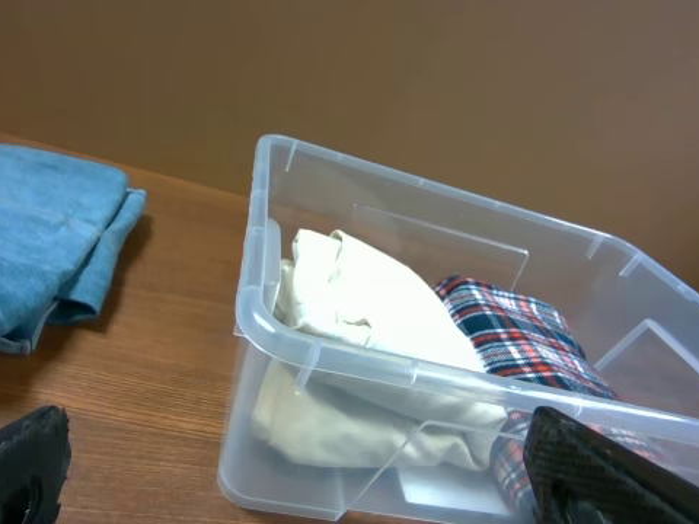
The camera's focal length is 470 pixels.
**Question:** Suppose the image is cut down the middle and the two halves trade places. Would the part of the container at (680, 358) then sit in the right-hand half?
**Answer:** No.

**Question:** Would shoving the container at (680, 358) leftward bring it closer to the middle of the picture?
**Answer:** Yes.

